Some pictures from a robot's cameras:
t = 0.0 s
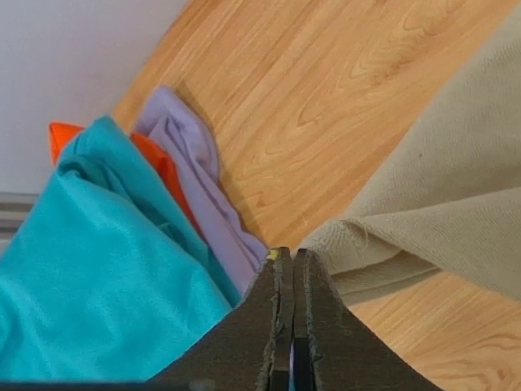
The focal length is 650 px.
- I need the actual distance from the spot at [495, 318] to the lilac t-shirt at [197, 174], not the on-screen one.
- 20.9 centimeters
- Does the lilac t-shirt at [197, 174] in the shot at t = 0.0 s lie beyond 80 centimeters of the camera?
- no
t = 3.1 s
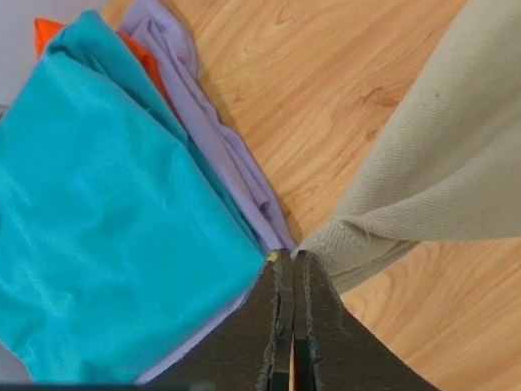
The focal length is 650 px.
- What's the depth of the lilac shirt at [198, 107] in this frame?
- 42.9 centimeters
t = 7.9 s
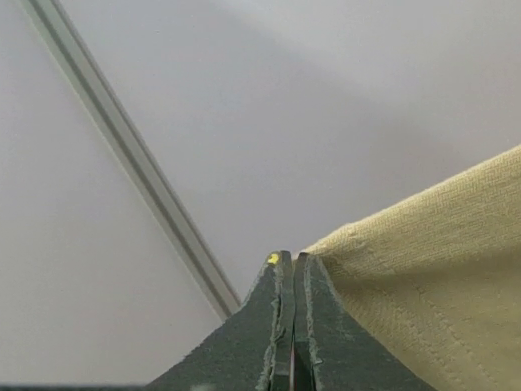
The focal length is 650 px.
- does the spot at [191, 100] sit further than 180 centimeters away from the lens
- no
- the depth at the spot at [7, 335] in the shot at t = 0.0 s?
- 44.0 centimeters
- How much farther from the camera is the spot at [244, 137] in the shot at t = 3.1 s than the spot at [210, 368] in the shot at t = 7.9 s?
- 34.7 centimeters
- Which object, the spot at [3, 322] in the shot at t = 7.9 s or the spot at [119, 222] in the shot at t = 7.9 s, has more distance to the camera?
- the spot at [119, 222] in the shot at t = 7.9 s
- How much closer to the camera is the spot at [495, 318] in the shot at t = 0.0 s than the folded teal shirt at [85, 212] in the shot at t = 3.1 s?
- 12.3 centimeters
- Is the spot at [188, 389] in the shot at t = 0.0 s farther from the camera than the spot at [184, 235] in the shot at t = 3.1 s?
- no
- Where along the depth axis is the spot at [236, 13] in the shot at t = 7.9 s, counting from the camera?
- 75.2 centimeters
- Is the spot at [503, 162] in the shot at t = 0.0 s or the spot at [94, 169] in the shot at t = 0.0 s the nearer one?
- the spot at [503, 162] in the shot at t = 0.0 s
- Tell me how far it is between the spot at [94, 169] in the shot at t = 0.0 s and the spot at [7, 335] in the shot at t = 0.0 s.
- 13.4 centimeters
